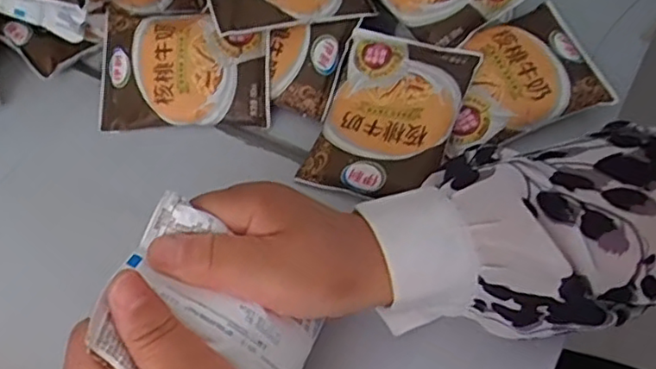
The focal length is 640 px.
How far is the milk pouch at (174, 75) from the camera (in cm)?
49.6
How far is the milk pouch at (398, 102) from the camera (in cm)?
46.1
